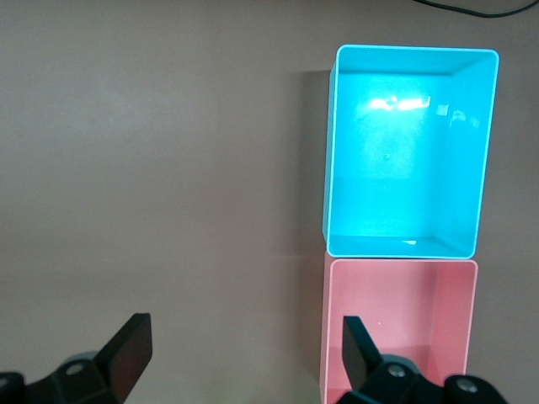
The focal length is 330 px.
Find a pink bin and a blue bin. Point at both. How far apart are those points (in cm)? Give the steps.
Pink bin: pixel (413, 303), depth ≈ 63.2 cm
Blue bin: pixel (410, 114), depth ≈ 58.3 cm
Difference across the image ≈ 35.7 cm
Depth difference = 63.2 − 58.3 = 4.9 cm
Distance = √(difference across the image² + depth difference²) = √(35.7² + 4.9²) = 36.0 cm
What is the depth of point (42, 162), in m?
0.585
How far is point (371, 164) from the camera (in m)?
0.595
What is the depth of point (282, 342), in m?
0.642
